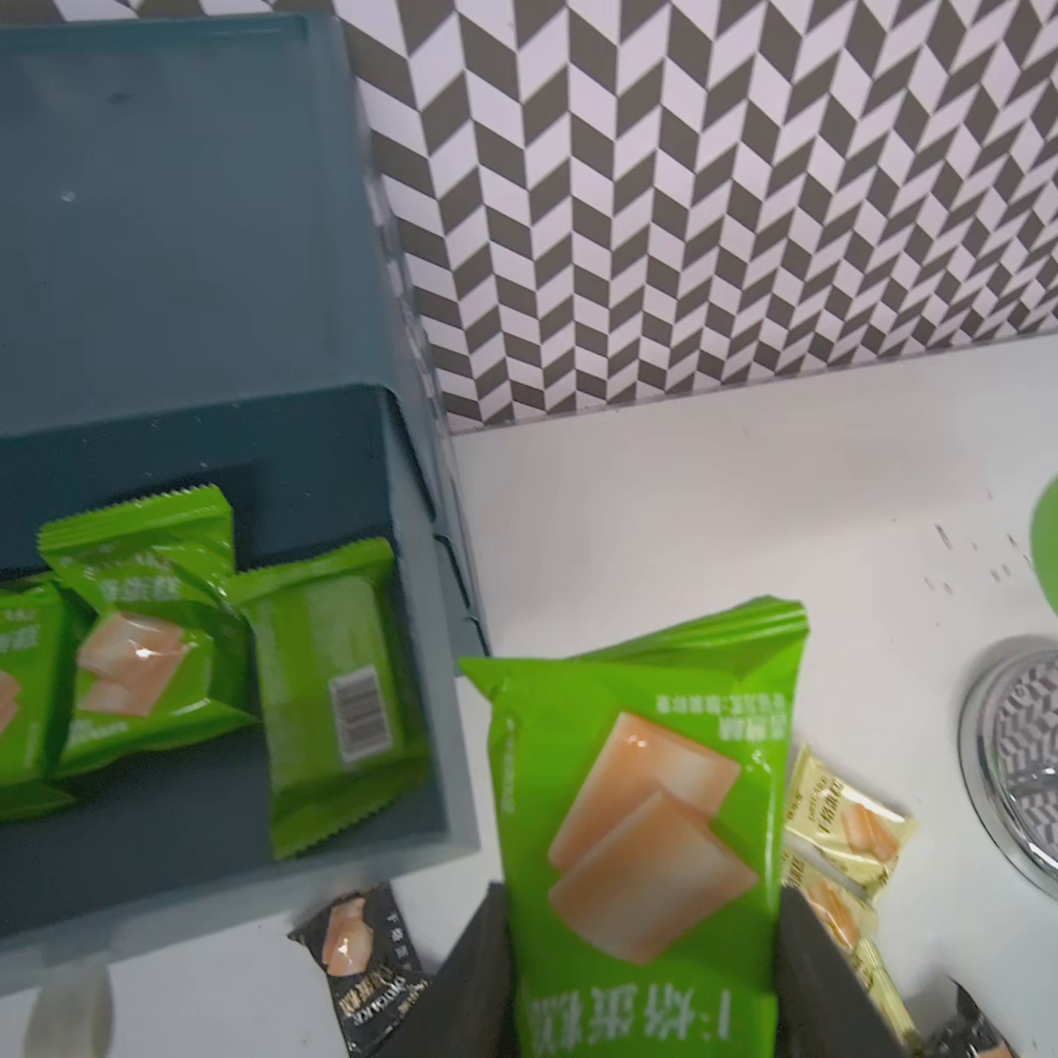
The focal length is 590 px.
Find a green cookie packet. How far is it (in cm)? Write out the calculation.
Pixel: (142, 556)
Endpoints: (127, 502), (157, 749)
Apparent span = sqrt((157 - 127)^2 + (749 - 502)^2) = 249 px
Physical span ≈ 7.3 cm
Distance = focal length * physical span / apparent span = 590 * 7.3 / 249 = 17.3 cm
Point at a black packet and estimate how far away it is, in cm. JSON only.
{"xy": [377, 994], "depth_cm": 28.4}
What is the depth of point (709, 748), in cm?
7.8
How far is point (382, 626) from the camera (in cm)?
19.9
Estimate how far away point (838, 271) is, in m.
0.46
